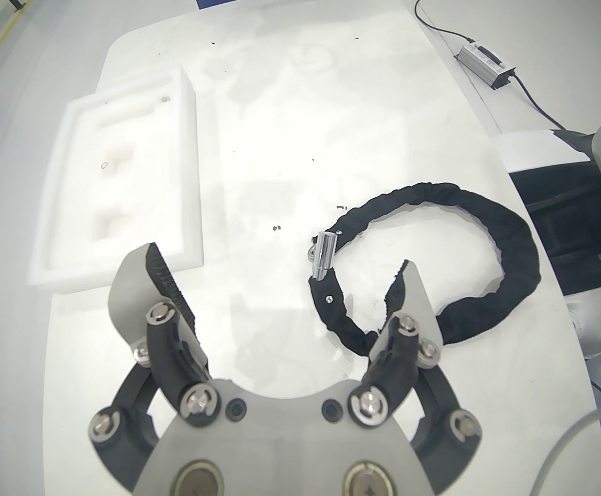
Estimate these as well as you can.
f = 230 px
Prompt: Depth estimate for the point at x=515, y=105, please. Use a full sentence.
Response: The camera sees the point at x=515, y=105 at a depth of 98.6 centimetres.

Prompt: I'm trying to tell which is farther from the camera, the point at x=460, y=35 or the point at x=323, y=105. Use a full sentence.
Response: Ranking the point at x=460, y=35 and the point at x=323, y=105 by depth, the farther comes out as the point at x=460, y=35.

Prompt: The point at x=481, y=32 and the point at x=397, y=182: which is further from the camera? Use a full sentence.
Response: From the camera's viewpoint, the farther of the point at x=481, y=32 and the point at x=397, y=182 is the point at x=481, y=32.

